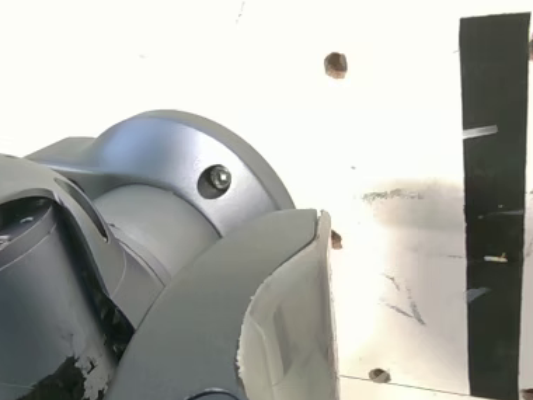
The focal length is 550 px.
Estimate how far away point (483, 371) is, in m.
0.228
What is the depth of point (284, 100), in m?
0.197
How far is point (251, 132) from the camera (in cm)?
20.9
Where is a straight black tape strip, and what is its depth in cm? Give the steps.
Position in the image: (495, 204)
Edge pixels: (464, 207), (525, 207)
Apparent span = 525 - 464 = 61 px
Real span ≈ 2.0 cm
Depth = focal length * real span / apparent span = 550 * 2.0 / 61 = 18.0 cm
